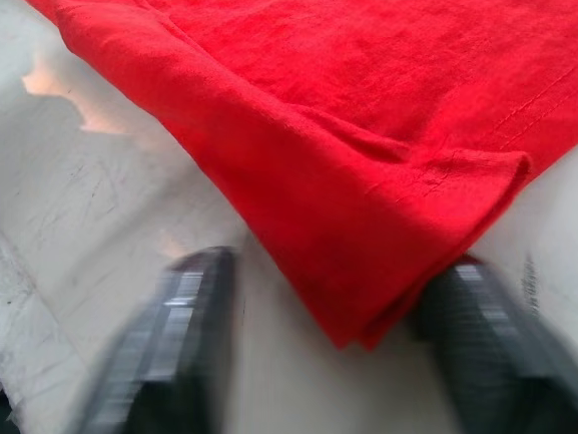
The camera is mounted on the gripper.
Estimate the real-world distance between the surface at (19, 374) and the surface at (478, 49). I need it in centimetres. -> 16.2
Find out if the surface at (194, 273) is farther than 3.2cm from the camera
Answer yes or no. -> Yes
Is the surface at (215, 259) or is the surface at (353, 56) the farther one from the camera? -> surface at (353, 56)
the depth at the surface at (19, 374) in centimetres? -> 11.0
